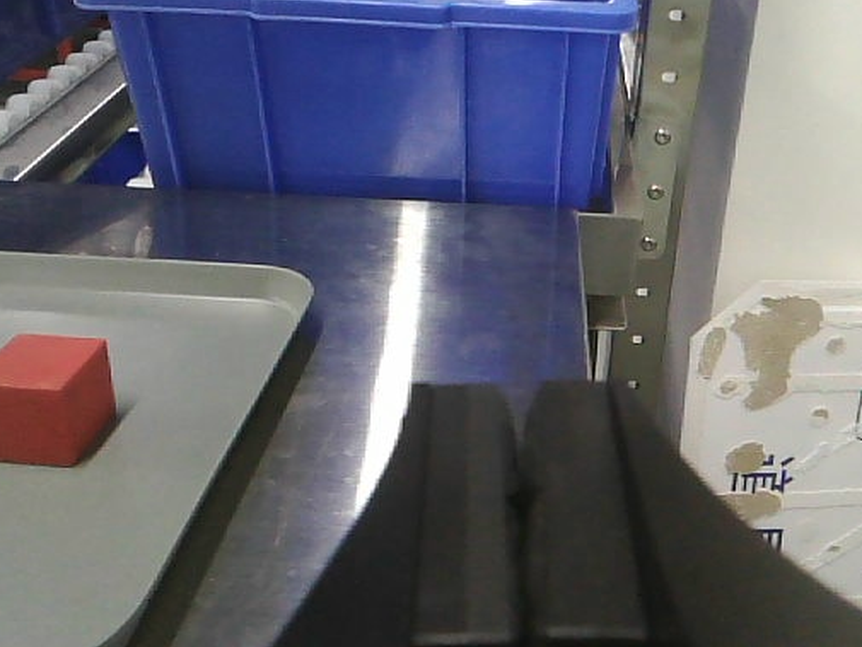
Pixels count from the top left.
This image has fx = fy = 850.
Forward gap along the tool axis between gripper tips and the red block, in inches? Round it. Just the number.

6

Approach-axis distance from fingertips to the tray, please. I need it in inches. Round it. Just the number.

10

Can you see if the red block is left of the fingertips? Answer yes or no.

yes

